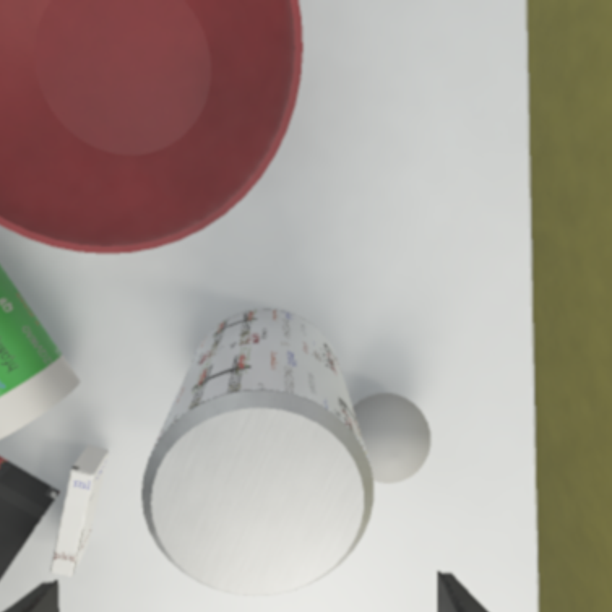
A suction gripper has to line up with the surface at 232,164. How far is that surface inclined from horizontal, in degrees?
50°
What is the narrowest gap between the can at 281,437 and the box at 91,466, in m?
0.052 m
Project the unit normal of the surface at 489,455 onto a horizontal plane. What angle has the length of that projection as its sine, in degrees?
0°
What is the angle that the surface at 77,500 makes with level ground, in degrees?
1°
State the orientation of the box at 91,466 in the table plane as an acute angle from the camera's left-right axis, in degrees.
74°
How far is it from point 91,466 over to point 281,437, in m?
0.142 m
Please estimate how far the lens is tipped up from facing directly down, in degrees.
14°
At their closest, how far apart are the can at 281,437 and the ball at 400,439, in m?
0.004 m
